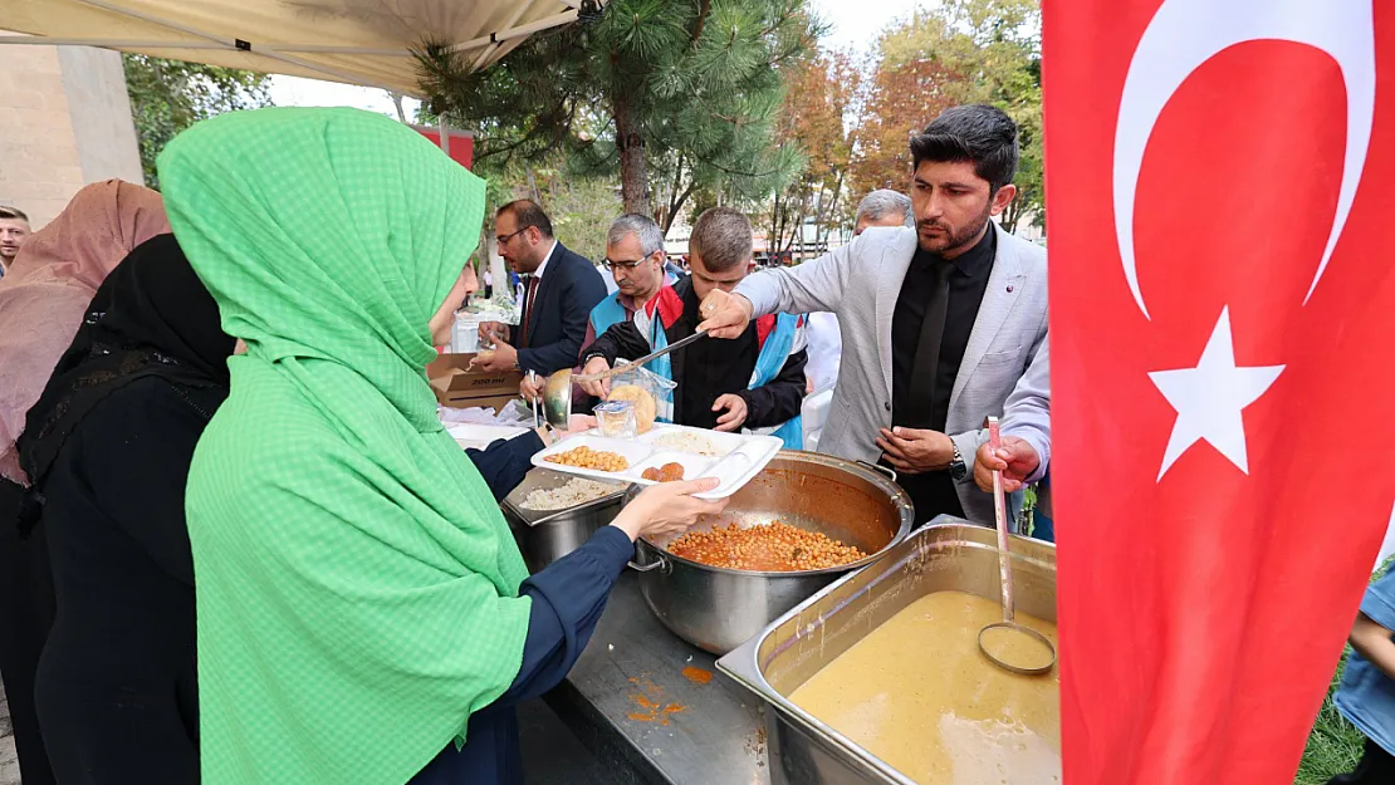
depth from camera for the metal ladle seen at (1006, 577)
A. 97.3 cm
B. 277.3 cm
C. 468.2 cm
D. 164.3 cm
A. 97.3 cm
